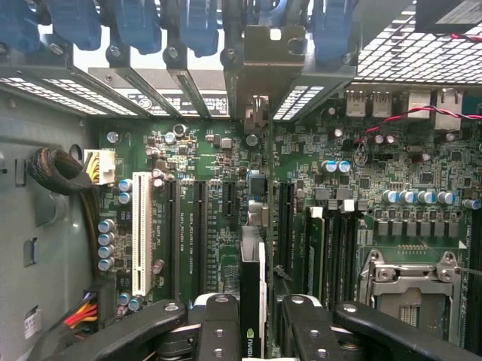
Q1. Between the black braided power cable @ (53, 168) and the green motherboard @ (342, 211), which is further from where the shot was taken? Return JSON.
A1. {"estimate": "green motherboard"}

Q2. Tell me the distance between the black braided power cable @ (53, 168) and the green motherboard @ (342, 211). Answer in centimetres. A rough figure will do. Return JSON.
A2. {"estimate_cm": 17}

